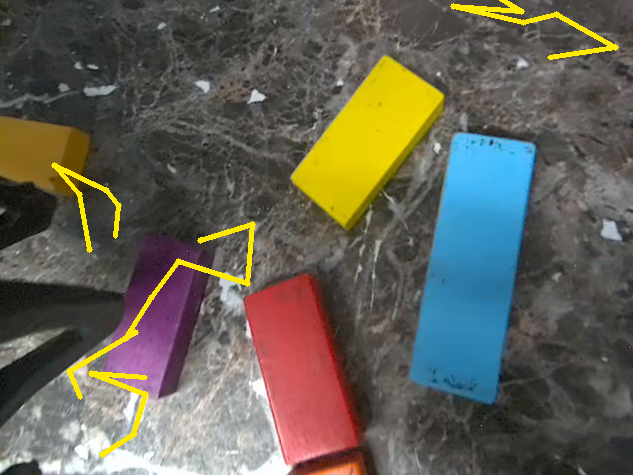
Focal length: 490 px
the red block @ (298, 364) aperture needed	0.031 m
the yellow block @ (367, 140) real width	0.032 m
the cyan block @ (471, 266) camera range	0.172 m
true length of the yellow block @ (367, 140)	0.061 m
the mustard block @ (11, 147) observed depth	0.238 m
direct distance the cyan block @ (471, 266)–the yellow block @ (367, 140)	0.058 m
